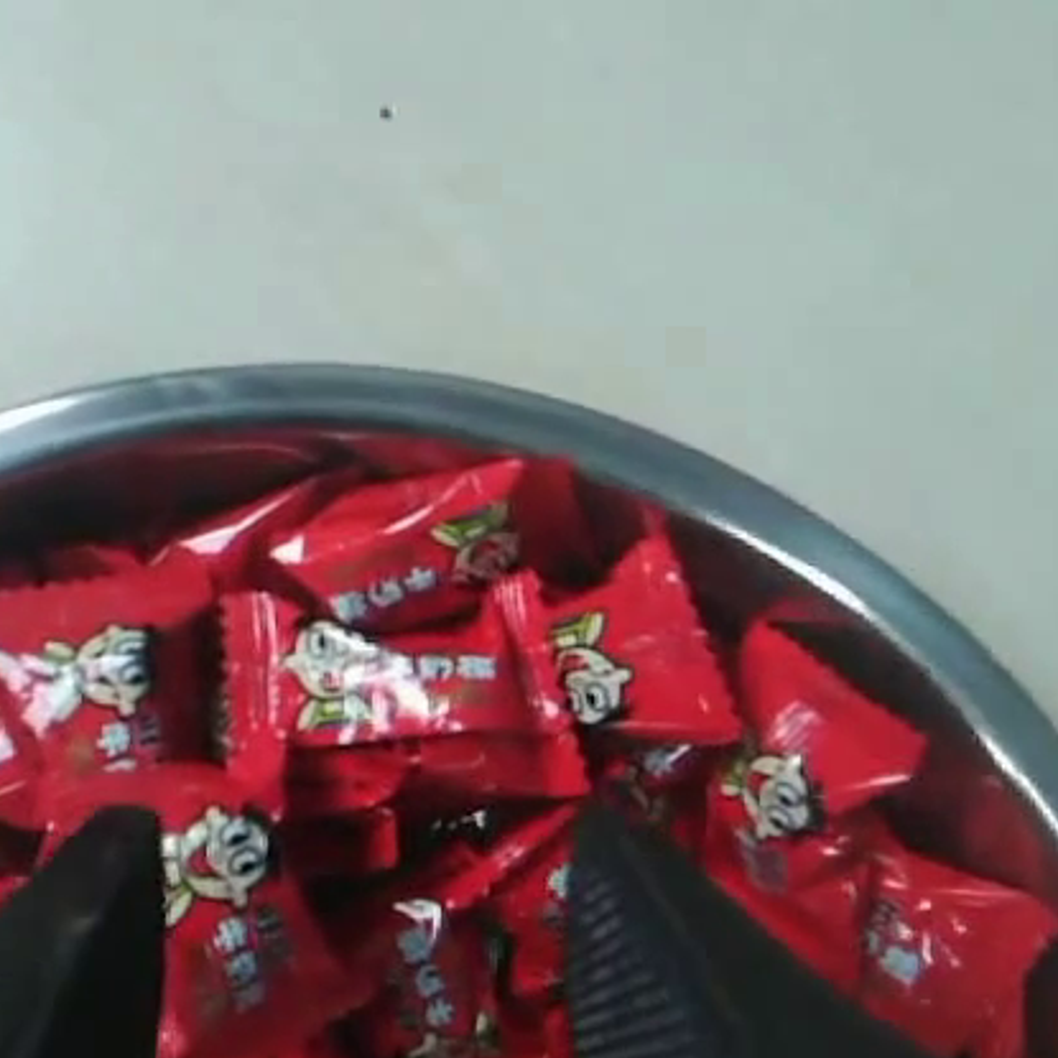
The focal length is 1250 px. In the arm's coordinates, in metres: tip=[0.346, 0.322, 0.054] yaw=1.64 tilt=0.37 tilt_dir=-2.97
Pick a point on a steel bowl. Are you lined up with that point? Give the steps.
Steel bowl: at (138, 452)
Going straight down, the gripper lands at: (378, 808)
Error right in the picture ≈ -0.031 m
Error up in the picture ≈ 0.045 m
Picture right, in the arm's axes = (cos(yaw), sin(yaw)) = (cos(1.64), sin(1.64)) = (-0.069, 0.998)
Picture up, in the arm's axes = (-sin(yaw), cos(yaw)) = (-0.998, -0.069)
Move = error right × picture right + error up × picture up = -0.031 × (-0.069, 0.998) + 0.045 × (-0.998, -0.069) = (-0.043, -0.034) m
Target = tip + move = (0.346, 0.322) + (-0.043, -0.034) = (0.303, 0.288) m
Distance to move = √((-0.043)² + (-0.034)²) = 0.055 m
Lined up (within 0.02 m)? 0.055 ≥ 0.02, so no
